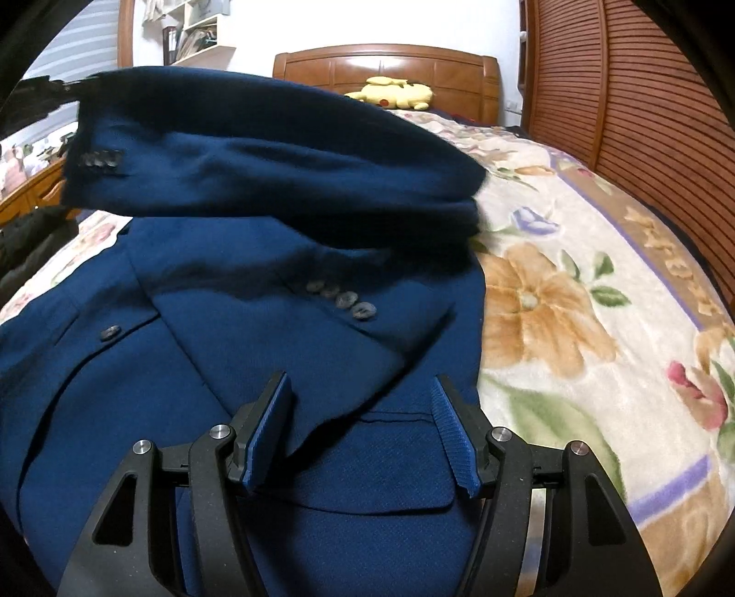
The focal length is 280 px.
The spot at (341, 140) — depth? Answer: 16.6 cm
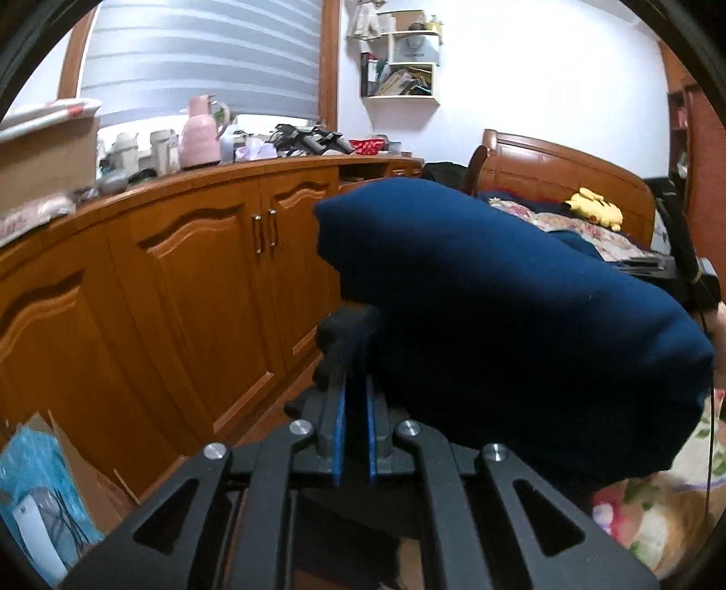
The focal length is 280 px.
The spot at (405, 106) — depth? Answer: 173.9 cm
